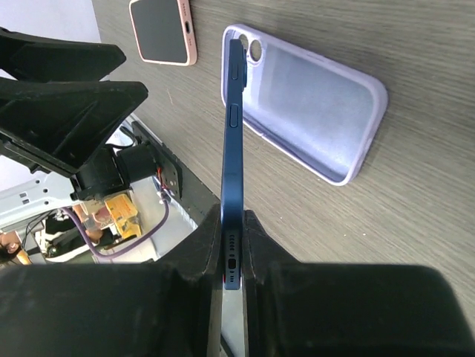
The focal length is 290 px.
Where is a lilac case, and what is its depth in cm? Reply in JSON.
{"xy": [319, 109], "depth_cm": 20.4}
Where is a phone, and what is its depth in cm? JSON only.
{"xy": [233, 169], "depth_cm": 11.6}
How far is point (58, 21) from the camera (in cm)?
59.8
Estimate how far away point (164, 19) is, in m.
0.317
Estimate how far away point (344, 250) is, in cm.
23.4
